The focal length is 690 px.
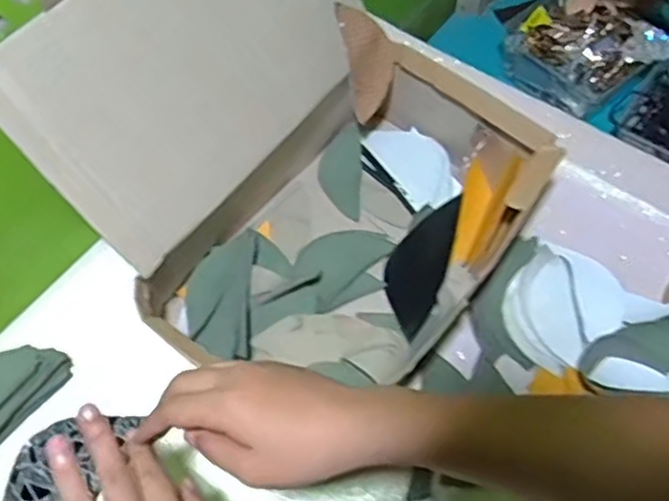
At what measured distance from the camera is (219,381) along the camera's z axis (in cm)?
39.6

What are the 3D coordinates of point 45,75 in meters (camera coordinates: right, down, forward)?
(-0.203, -0.124, 0.463)

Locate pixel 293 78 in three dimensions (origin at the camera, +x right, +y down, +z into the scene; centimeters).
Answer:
(-3.7, -15.3, 59.2)

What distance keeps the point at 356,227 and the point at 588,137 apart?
25.0 centimetres

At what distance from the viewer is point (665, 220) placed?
25.50 inches

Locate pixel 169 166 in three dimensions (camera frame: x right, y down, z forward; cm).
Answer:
(-13.0, -6.7, 53.0)

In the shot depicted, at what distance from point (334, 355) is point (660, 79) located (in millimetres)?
561

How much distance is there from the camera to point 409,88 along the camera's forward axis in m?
0.656

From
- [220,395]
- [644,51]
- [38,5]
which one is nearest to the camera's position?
[220,395]

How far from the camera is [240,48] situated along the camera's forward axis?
562 millimetres

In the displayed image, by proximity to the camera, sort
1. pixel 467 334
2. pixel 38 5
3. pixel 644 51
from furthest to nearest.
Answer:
pixel 644 51, pixel 467 334, pixel 38 5

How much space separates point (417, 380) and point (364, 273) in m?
0.107

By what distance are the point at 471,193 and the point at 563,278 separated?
115 mm

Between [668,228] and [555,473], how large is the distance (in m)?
0.357

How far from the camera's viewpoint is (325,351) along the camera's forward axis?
22.96 inches

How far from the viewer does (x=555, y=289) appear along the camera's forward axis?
1.991ft

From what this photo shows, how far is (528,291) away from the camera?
1.982 feet

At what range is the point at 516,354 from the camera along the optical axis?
59.6cm

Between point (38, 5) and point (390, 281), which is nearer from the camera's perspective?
point (38, 5)

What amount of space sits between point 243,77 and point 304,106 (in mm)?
62

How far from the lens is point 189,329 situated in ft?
1.959

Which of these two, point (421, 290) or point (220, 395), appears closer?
point (220, 395)

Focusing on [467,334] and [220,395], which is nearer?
[220,395]
